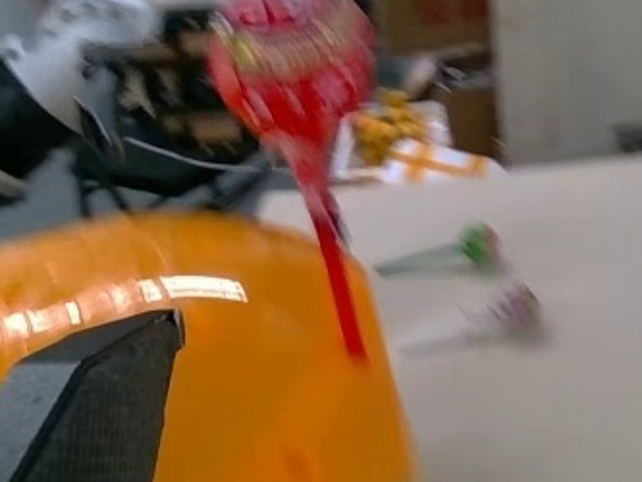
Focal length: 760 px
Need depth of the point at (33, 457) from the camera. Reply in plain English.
Measured from the camera, the point at (33, 457) is 6.7 cm away.
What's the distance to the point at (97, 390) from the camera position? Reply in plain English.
In this image, the depth of the point at (97, 390) is roughly 8.0 cm.
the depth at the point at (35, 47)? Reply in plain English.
The estimated depth of the point at (35, 47) from the camera is 38.2 cm.
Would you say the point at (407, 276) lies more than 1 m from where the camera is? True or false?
False
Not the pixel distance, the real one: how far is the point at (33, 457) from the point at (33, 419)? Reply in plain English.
The 3D distance between the point at (33, 457) and the point at (33, 419) comes to 0.5 cm.
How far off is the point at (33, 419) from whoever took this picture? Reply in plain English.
The point at (33, 419) has a depth from the camera of 7.1 cm.
